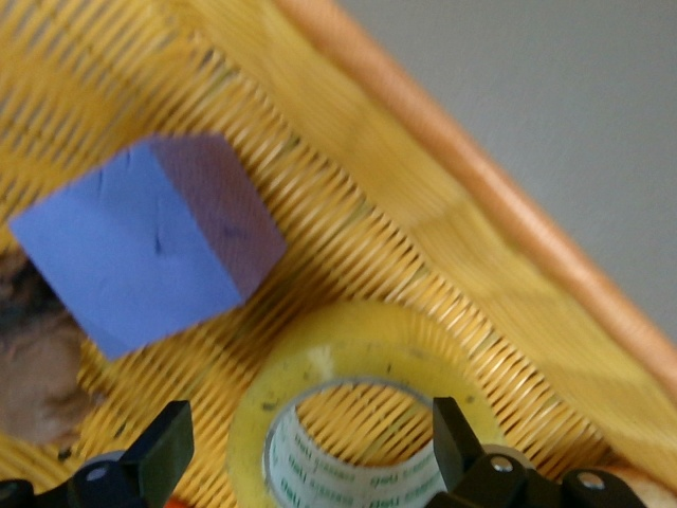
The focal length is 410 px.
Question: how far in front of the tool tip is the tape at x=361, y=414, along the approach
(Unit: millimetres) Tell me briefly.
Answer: 39 millimetres more.

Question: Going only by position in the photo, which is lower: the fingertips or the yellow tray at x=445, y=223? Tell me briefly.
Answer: In the photo, the fingertips appear lower than the yellow tray at x=445, y=223.

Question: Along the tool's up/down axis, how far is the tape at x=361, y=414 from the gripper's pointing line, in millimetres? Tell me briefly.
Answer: About 25 millimetres down.

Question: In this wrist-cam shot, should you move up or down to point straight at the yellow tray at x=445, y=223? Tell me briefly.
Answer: Direction: up.

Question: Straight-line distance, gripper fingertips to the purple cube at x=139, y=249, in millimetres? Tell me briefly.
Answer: My estimate: 88 millimetres.

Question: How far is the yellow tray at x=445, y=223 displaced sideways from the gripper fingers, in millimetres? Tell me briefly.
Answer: Looks like 48 millimetres right.

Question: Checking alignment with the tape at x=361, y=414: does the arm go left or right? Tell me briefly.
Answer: right

